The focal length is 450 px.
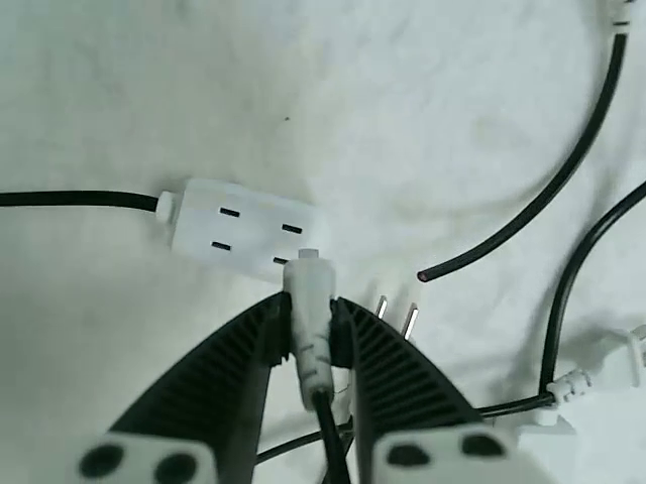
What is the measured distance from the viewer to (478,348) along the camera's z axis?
7.60 inches

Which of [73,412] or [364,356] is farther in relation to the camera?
[73,412]

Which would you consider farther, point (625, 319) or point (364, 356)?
point (625, 319)

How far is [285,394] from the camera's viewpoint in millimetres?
195

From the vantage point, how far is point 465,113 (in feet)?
0.57

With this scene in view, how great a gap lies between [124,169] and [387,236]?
104 mm

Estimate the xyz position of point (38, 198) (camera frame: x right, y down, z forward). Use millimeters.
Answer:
(-112, -17, 174)

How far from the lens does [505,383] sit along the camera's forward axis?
19.7cm

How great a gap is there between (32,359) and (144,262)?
6.4cm

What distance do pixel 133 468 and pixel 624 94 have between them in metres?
0.20

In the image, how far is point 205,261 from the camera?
0.18 meters

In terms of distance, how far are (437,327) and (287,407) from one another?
73 mm

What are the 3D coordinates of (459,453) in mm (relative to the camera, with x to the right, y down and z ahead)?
(21, 34, 74)

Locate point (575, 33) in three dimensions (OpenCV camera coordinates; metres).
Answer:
(0.090, -0.077, 0.168)

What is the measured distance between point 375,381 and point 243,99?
0.12 meters

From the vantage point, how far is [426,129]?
0.570 feet

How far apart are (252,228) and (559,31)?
0.14 metres

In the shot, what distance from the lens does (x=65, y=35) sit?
0.16 meters

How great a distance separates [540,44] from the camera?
16.9 cm

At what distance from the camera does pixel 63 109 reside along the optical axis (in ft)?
0.55
